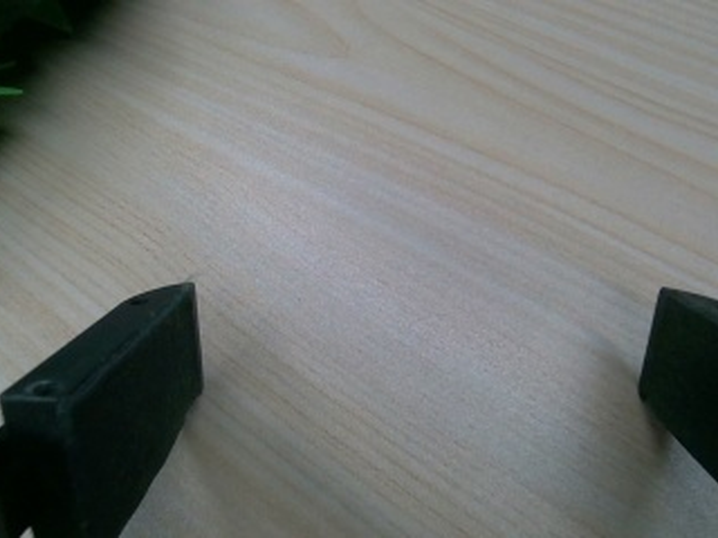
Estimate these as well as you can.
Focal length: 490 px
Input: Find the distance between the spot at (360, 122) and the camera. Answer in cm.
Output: 13.3 cm
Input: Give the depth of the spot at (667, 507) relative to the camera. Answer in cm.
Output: 8.7 cm
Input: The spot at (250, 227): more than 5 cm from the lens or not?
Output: Yes
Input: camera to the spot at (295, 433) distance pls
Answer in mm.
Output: 96 mm
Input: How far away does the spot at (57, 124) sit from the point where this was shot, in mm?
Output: 136 mm
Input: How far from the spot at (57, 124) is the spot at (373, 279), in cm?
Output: 10.0 cm
